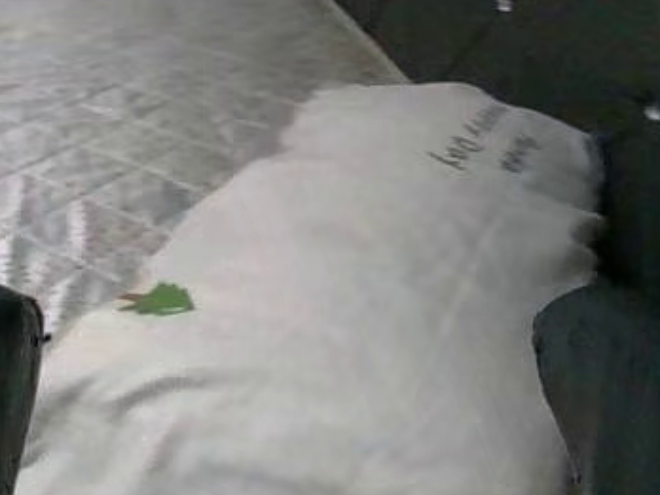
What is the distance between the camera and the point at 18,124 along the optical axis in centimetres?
92.7

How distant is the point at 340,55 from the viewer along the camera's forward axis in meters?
1.225

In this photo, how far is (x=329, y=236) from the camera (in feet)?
1.708

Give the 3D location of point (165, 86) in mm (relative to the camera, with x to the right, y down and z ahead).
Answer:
(-232, -226, 1067)

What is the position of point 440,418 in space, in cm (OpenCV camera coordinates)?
(5.8, 9.2, 42.5)

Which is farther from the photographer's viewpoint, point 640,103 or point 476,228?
point 640,103

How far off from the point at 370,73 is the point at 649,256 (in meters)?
0.564

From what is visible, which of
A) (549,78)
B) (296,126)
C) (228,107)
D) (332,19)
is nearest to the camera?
(296,126)

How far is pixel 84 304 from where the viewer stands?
0.665 metres

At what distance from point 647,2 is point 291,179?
0.377 m

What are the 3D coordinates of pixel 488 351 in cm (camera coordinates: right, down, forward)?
(9.1, 6.2, 46.7)

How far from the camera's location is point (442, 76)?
1.078 m

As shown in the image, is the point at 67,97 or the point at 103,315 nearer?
the point at 103,315

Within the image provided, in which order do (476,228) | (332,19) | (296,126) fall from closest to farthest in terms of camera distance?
(476,228) → (296,126) → (332,19)

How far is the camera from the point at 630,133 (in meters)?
0.758

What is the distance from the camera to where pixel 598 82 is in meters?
0.793

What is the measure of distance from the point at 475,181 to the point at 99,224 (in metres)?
0.383

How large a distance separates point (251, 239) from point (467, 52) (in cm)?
58.6

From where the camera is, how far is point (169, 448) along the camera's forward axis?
42.2cm

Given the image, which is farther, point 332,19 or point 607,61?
point 332,19

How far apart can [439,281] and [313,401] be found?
12.4 centimetres

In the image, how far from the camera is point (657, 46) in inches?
28.32

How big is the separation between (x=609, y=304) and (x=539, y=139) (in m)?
0.636
